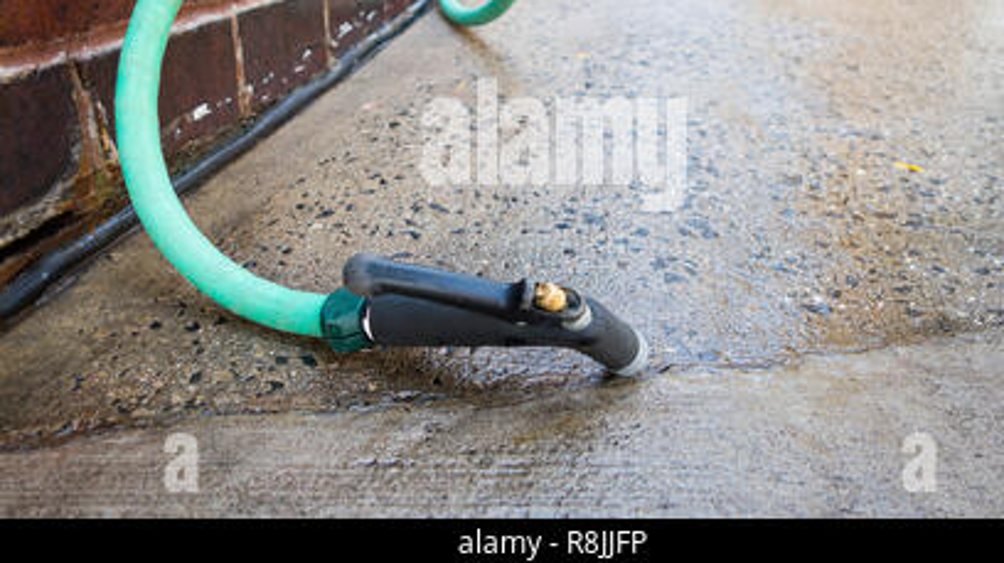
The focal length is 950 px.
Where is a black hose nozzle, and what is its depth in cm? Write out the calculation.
Pixel: (471, 315)
Edges: (330, 298), (641, 335)
Size in pixels = sqrt((641 - 330)^2 + (335 - 298)^2) = 313 px
True size ≈ 17.3 cm
Depth = focal length * true size / size in pixels = 950 * 17.3 / 313 = 52.5 cm
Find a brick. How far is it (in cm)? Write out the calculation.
Pixel: (180, 84)
Edges: (94, 97), (237, 79)
Size in pixels = sqrt((237 - 94)^2 + (97 - 79)^2) = 144 px
True size ≈ 11.4 cm
Depth = focal length * true size / size in pixels = 950 * 11.4 / 144 = 75.2 cm
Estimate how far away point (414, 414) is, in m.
0.54
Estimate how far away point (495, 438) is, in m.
0.53
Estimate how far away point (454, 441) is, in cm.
52.7
